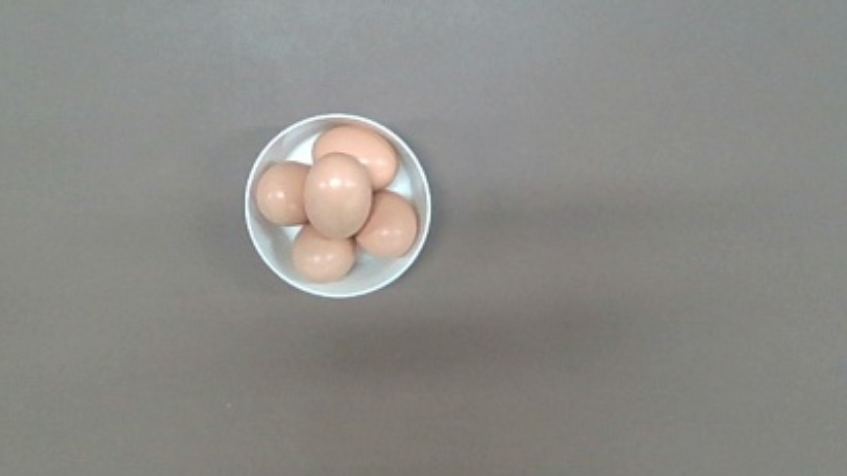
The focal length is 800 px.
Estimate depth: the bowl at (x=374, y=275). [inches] 20.8
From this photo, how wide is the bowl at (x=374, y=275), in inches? 4.7
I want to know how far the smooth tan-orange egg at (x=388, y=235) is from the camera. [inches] 20.1
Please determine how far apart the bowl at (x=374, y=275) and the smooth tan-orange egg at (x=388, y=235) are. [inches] 1.3
